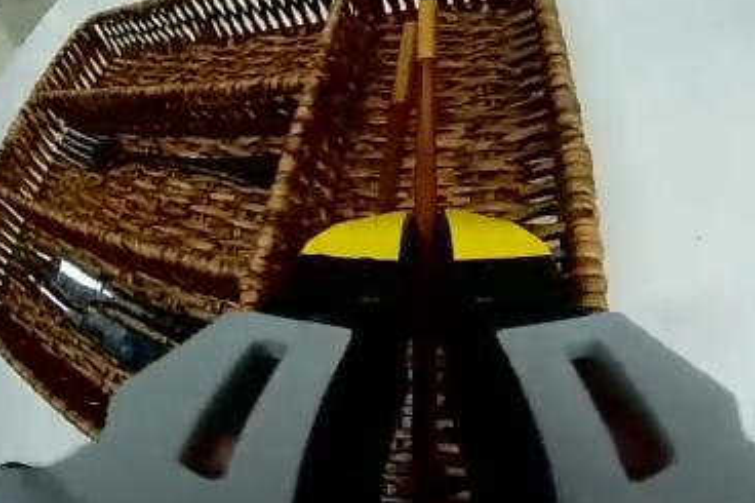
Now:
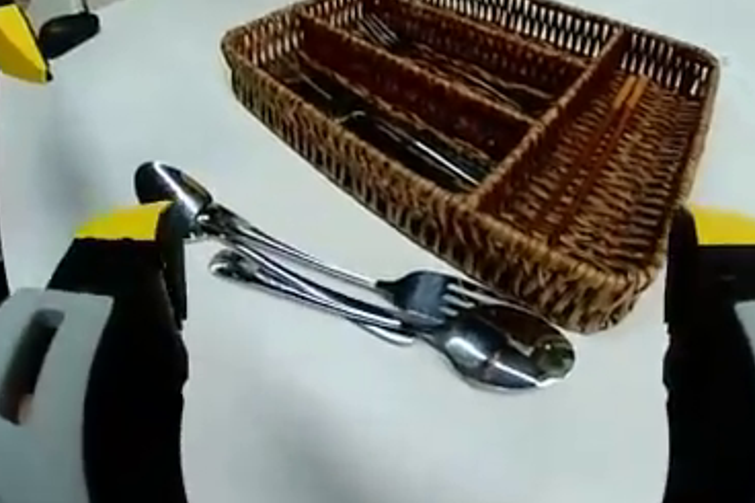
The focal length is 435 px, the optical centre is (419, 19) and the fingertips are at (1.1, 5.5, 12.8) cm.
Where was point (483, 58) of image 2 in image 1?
[194, 120]
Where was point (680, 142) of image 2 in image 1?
[532, 101]
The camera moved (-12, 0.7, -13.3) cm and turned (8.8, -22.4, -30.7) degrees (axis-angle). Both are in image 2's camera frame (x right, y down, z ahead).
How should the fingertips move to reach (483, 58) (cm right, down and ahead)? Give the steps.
Same point in image 1: (194, 120)
Lens distortion: too large to triangulate
Depth ≈ 37.9 cm
Right of the camera = (x - centre x) × depth / focal length = (483 - 419) × 37.9 / 435 = 5.6 cm
Down from the camera = (y - centre y) × depth / focal length = (58 - 19) × 37.9 / 435 = 3.4 cm
From the fingertips = (right, down, depth) - fingertips = (5.6, 3.4, 37.9) - (1.1, 5.5, 12.8) = (4.5, -2.1, 25.1) cm
Is that point where the fingertips would close? no
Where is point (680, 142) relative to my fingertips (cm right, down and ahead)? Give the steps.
Same point in image 1: (532, 101)
Lens distortion: too large to triangulate
Depth ≈ 28.2 cm
Right of the camera ≈ 20.0 cm
Down from the camera ≈ 9.5 cm
From the fingertips = (right, down, depth) - fingertips = (20.0, 9.5, 28.2) - (1.1, 5.5, 12.8) = (18.9, 4.0, 15.4) cm
Is that point where the fingertips would close? no
